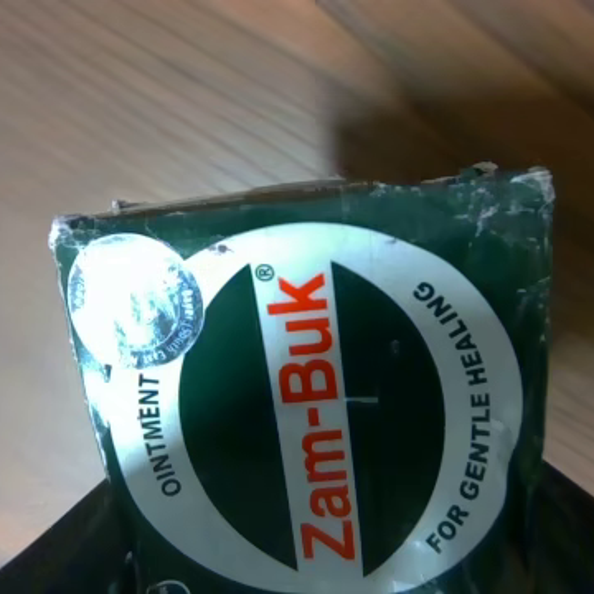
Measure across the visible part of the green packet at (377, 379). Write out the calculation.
Physical span: about 6.0 cm
Opposite edges: (83, 379), (545, 379)
Span in the image = 545 - 83 = 462 px
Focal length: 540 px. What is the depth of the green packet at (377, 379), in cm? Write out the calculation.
Depth = focal length * physical span / span in the image = 540 * 6.0 / 462 = 7.0 cm
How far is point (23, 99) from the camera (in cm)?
14.8
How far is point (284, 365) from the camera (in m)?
0.069
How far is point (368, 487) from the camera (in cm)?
7.2
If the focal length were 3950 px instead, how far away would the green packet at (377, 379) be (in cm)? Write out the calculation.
Depth = focal length * physical span / span in the image = 3950 * 6.0 / 462 = 51.3 cm
